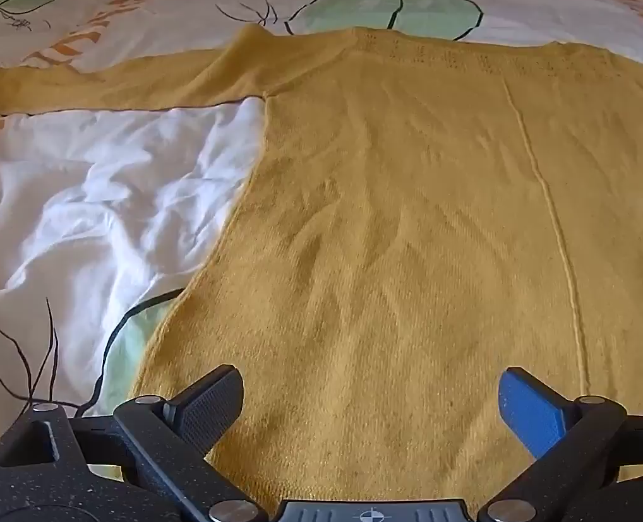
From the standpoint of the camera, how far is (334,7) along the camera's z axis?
1.839 feet

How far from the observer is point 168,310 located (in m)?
0.245

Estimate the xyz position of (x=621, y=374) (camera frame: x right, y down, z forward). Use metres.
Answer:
(0.146, 0.056, 0.192)

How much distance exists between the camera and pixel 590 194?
28.4cm

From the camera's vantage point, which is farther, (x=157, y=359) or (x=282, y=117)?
(x=282, y=117)

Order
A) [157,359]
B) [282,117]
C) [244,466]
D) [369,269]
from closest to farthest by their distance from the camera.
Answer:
[244,466], [157,359], [369,269], [282,117]

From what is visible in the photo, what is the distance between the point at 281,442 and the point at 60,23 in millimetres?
751

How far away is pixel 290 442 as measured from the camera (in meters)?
0.199

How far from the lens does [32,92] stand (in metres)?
0.458

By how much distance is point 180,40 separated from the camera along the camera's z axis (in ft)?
1.674

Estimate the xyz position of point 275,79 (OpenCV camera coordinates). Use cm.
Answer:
(-4.6, -17.0, 41.8)

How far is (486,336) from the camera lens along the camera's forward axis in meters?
0.223

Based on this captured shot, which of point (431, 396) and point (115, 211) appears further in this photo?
point (115, 211)

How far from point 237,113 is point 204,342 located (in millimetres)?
232

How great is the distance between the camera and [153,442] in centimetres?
8.1

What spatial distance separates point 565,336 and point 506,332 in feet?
0.103

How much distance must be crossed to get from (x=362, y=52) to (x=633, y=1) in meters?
0.591

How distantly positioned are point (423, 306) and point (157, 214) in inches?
7.31

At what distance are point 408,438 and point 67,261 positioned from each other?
0.234 m

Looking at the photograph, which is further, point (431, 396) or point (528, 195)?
point (528, 195)

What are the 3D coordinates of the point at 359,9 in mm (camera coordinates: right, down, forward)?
(43, -326, 548)

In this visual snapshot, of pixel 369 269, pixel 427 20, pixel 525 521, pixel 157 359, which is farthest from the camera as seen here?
pixel 427 20

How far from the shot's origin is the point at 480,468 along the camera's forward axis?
0.589ft
